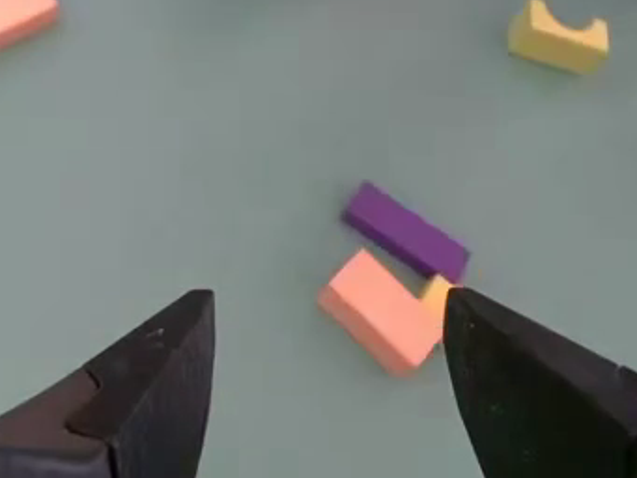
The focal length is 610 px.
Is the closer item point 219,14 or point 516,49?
point 219,14

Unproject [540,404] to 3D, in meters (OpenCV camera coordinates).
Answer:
(0.028, 0.021, 0.078)

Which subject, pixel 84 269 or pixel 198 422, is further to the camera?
pixel 84 269

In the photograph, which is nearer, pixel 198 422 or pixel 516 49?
pixel 198 422

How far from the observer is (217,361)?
306 millimetres

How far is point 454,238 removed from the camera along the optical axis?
376mm

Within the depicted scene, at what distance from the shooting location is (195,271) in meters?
0.320

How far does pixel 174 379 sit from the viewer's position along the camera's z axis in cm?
7.7

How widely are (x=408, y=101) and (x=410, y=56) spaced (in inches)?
1.50

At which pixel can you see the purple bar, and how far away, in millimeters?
(406, 230), 353 millimeters

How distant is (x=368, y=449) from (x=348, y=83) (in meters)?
0.226

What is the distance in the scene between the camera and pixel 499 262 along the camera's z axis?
0.379 m

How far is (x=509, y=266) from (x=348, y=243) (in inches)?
4.07

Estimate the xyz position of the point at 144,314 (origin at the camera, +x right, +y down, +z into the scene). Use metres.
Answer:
(-0.089, 0.039, 0.304)

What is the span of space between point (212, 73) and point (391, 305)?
179mm

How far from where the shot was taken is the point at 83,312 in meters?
0.295

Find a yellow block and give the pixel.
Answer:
(436,295)

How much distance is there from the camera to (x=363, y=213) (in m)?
0.350

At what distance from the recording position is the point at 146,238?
0.319 m
